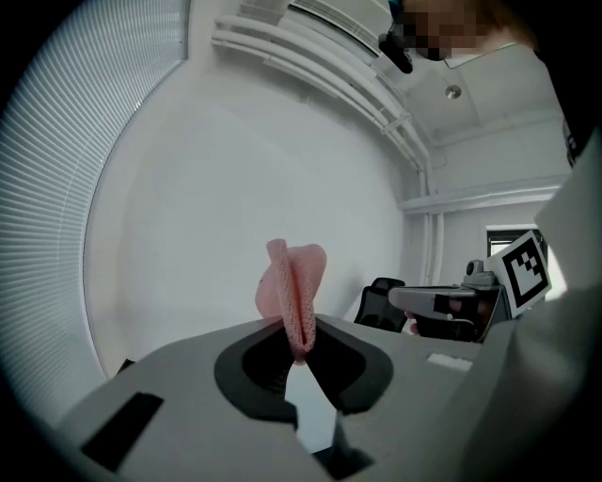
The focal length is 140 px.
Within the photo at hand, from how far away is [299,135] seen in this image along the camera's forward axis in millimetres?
1079

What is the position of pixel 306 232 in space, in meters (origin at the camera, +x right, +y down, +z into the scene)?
(0.044, -0.073, 1.104)

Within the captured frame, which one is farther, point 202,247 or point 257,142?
point 257,142

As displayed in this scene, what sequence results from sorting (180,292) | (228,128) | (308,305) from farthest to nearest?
(228,128)
(180,292)
(308,305)

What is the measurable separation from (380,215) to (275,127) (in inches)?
57.58

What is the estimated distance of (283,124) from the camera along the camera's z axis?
100.9 cm

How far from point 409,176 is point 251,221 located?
2616 millimetres

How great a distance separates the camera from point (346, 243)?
1.31 m

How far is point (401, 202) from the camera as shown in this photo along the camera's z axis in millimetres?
1778

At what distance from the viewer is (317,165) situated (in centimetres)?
115.9

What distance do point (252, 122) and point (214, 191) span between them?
25.40 inches

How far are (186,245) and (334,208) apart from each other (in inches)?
45.73

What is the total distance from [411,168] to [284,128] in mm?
2239

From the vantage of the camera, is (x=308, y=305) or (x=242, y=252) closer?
(x=308, y=305)

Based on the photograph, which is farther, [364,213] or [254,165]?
[364,213]

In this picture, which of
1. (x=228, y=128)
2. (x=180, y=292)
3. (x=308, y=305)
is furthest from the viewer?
(x=228, y=128)

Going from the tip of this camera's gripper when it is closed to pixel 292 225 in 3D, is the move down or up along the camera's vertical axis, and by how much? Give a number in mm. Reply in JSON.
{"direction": "up", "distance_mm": 179}

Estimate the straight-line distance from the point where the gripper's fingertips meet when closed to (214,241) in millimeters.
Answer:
880

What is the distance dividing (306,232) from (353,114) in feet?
5.81

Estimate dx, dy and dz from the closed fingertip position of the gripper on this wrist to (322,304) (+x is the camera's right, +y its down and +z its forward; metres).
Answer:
(0.181, 0.493, 1.067)

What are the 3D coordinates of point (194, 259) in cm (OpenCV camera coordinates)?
(-64.5, 10.4, 74.2)

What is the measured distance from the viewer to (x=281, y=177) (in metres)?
1.01

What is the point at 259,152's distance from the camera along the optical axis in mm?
926

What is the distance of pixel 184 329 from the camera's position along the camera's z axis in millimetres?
679

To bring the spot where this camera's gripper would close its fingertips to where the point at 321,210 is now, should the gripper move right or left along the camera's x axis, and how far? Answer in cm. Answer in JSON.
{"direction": "right", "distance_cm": 16.6}

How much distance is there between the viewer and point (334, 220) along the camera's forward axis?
123.8 cm

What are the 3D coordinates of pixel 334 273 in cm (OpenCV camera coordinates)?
(30.4, 28.1, 123.9)
